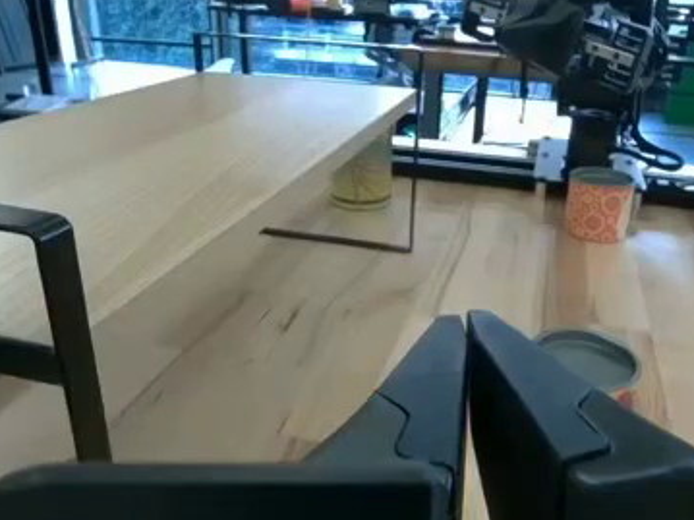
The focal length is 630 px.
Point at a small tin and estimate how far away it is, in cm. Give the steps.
Pixel: (588, 352)
Edges: (558, 331), (637, 383)
Size in pixels = √((637 - 558)² + (383 - 331)²) = 95 px
Physical size ≈ 5.7 cm
Depth = focal length · physical size / size in pixels = 630 · 5.7 / 95 = 37.8 cm
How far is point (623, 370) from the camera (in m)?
0.364
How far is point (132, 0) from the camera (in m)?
3.918
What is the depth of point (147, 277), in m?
0.193
